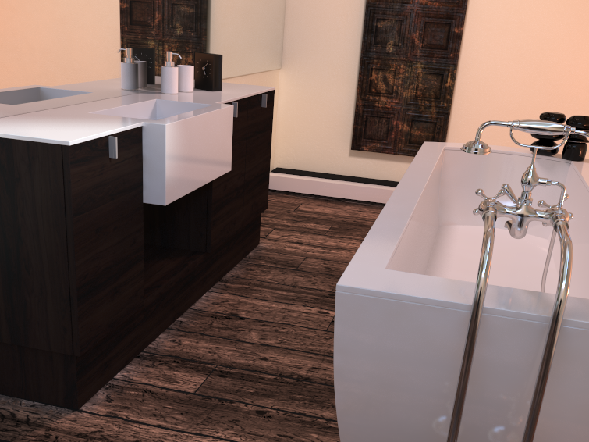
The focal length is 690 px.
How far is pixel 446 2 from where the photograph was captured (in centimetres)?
446

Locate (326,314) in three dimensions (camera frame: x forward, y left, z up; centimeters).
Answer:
(295, -14, -40)

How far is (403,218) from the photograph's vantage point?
205 centimetres

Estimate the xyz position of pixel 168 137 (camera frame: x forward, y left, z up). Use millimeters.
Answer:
(2238, 401, 268)

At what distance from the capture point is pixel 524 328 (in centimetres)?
143

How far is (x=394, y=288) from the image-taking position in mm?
1498

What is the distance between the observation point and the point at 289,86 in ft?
16.2

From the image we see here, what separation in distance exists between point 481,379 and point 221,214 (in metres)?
1.75

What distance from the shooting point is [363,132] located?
190 inches

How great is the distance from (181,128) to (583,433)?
4.98 ft

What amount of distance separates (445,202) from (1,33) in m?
2.09

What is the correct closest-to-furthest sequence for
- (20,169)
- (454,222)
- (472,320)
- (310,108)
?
(472,320)
(20,169)
(454,222)
(310,108)

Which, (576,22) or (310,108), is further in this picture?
(310,108)

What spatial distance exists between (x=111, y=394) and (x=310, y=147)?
121 inches

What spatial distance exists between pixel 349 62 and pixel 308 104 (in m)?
0.42

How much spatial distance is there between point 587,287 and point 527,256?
67cm

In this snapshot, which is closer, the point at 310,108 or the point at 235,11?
the point at 235,11

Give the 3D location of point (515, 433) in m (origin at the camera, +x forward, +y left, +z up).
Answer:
(1.61, -0.52, -0.50)

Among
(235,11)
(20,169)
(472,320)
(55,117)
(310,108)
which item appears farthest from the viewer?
(310,108)

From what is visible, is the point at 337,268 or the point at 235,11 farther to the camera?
the point at 235,11

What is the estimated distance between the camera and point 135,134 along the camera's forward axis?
219 centimetres

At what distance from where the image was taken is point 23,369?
2158 millimetres

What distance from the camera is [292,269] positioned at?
3463 mm
